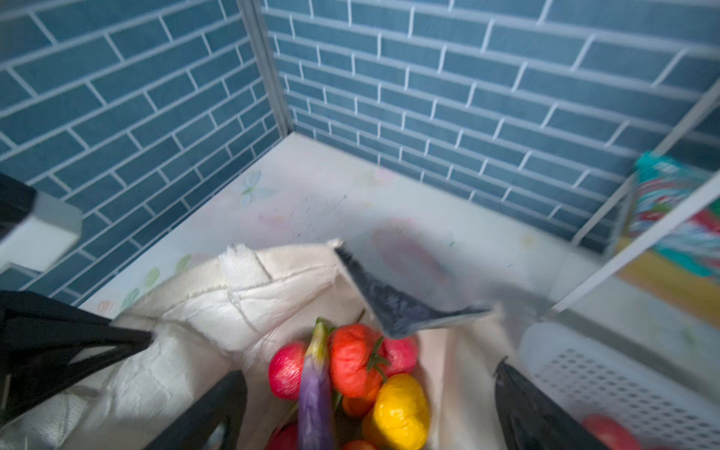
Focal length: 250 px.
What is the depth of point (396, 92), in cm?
51.7
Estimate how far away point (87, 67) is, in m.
0.40
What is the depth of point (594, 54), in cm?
33.2
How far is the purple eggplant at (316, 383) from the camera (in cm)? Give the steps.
Physical size: about 2.8 cm
Opposite edges: (300, 384), (330, 383)
Size in pixels = sqrt((330 - 300)^2 + (384 - 383)^2) = 30 px
Depth = focal length * physical size / size in pixels = 250 * 2.8 / 30 = 23.3 cm
